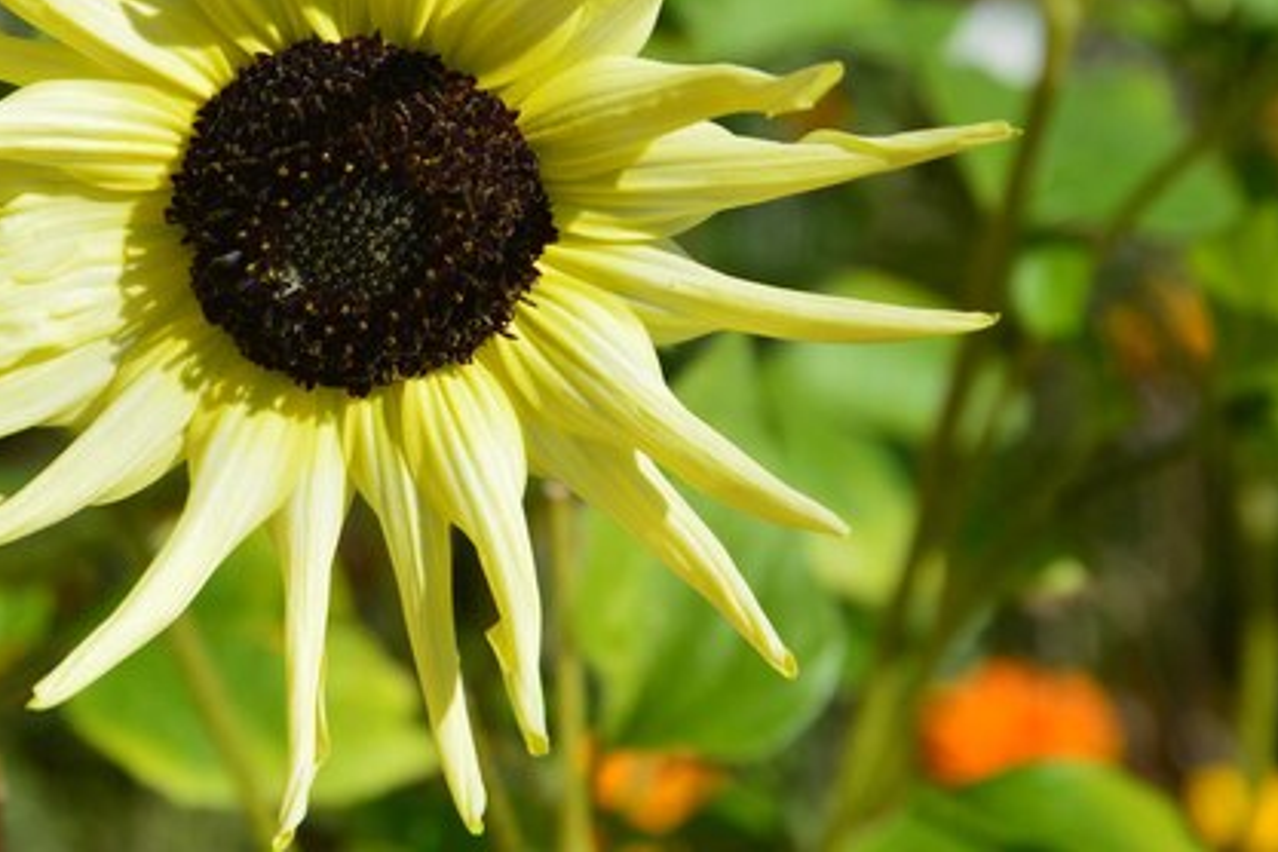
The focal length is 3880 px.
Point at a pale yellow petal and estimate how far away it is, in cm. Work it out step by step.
Location: (737, 173)
Opposite edges: (553, 203), (1006, 130)
Apparent size = √((1006 − 553)² + (203 − 130)²) = 459 px
Real size ≈ 4.6 cm
Distance from the camera = focal length × real size / apparent size = 3880 × 4.6 / 459 = 38.9 cm
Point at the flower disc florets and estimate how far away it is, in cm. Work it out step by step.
Location: (360, 213)
Opposite edges: (173, 179), (550, 243)
Apparent size = √((550 − 173)² + (243 − 179)²) = 382 px
Real size ≈ 4.0 cm
Distance from the camera = focal length × real size / apparent size = 3880 × 4.0 / 382 = 40.6 cm
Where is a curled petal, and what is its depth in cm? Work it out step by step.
Location: (197, 540)
Opposite edges: (47, 706), (289, 418)
Apparent size = √((289 − 47)² + (706 − 418)²) = 376 px
Real size ≈ 3.8 cm
Distance from the camera = focal length × real size / apparent size = 3880 × 3.8 / 376 = 39.2 cm
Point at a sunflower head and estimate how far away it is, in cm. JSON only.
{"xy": [335, 225], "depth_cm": 40.7}
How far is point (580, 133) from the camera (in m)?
0.392
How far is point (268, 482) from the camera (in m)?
0.398
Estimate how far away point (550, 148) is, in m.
0.397
